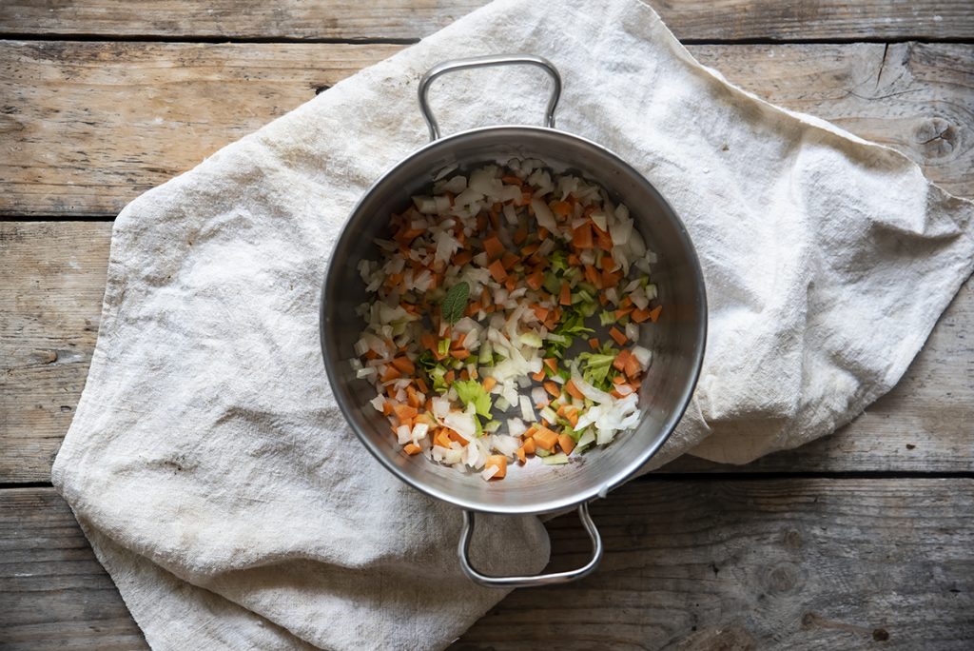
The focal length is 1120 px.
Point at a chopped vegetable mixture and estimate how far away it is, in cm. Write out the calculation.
Pixel: (508, 320)
Endpoints: (438, 460), (577, 176)
Apparent span = sqrt((577 - 438)^2 + (460 - 176)^2) = 316 px
Actual span ≈ 19.0 cm
Distance from the camera = focal length * actual span / apparent span = 1120 * 19.0 / 316 = 67.3 cm
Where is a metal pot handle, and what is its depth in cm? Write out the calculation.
Pixel: (484, 65)
Endpoints: (419, 89), (559, 74)
Apparent span = sqrt((559 - 419)^2 + (89 - 74)^2) = 141 px
Actual span ≈ 7.6 cm
Distance from the camera = focal length * actual span / apparent span = 1120 * 7.6 / 141 = 60.4 cm
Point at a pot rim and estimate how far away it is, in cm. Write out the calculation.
Pixel: (553, 502)
Endpoints: (362, 195), (649, 458)
Apparent span = sqrt((649 - 362)^2 + (458 - 195)^2) = 389 px
Actual span ≈ 20.9 cm
Distance from the camera = focal length * actual span / apparent span = 1120 * 20.9 / 389 = 60.2 cm
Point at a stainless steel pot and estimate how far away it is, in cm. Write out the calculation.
Pixel: (659, 339)
Endpoints: (480, 58), (562, 581)
Apparent span = sqrt((562 - 480)^2 + (581 - 58)^2) = 529 px
Actual span ≈ 29.8 cm
Distance from the camera = focal length * actual span / apparent span = 1120 * 29.8 / 529 = 63.1 cm
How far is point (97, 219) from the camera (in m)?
0.698
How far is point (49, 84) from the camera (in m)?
0.698
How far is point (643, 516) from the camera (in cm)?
70.4
